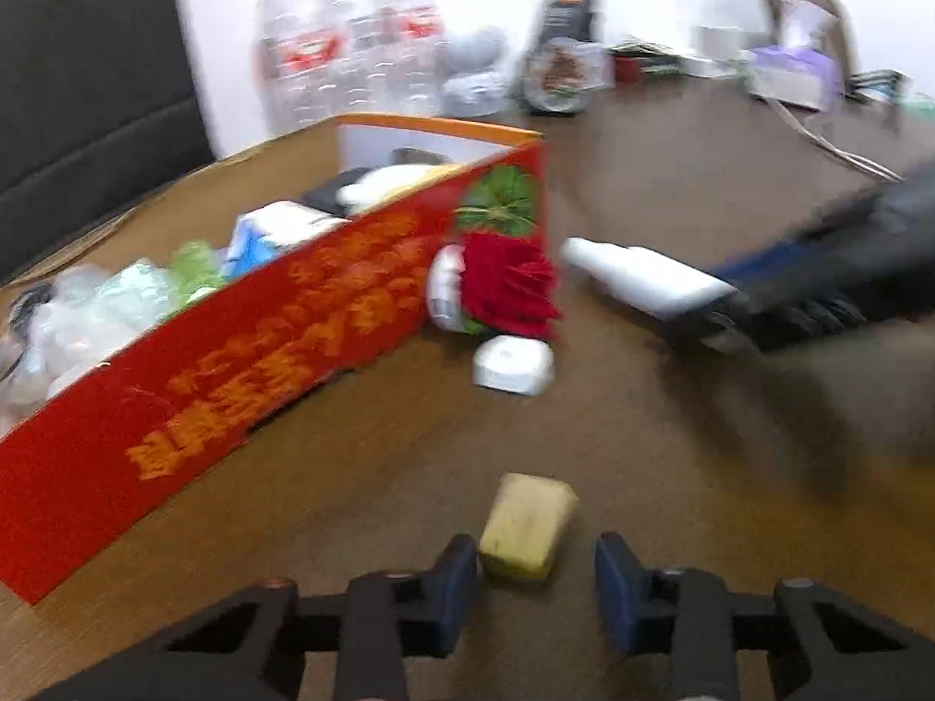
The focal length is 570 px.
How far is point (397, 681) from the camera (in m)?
0.067
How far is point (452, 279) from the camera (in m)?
0.233
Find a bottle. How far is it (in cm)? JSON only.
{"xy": [642, 274], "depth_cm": 24.5}
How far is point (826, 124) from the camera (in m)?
0.545
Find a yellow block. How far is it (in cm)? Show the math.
Location: (528, 526)
Edge pixels: (508, 580), (545, 477)
Apparent size = √((545 − 508)² + (580 − 477)²) = 109 px
Physical size ≈ 3.4 cm
Distance from the camera = focal length × physical size ÷ apparent size = 570 × 3.4 ÷ 109 = 17.8 cm
